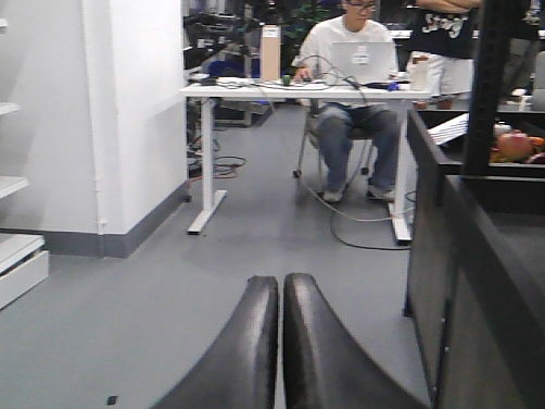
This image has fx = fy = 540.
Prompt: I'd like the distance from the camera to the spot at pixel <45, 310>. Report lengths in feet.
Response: About 6.7 feet.

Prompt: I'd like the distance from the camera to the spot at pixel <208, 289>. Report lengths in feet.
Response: About 7.2 feet.

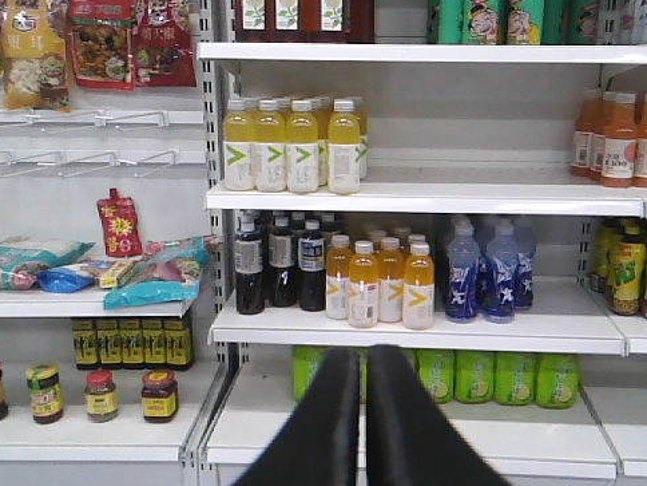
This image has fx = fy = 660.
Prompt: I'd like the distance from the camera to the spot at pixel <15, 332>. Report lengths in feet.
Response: About 5.9 feet.

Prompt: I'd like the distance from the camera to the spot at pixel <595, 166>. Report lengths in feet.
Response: About 4.8 feet.

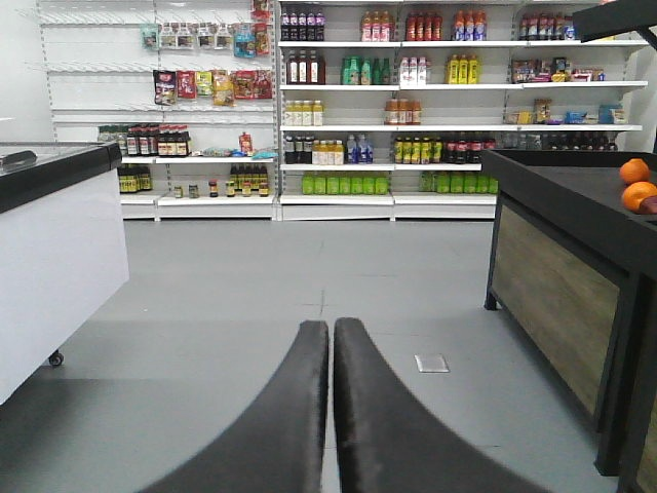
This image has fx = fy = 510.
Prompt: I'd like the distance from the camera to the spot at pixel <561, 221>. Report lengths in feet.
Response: About 4.9 feet.

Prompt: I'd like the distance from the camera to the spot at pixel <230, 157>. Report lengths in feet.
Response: About 12.9 feet.

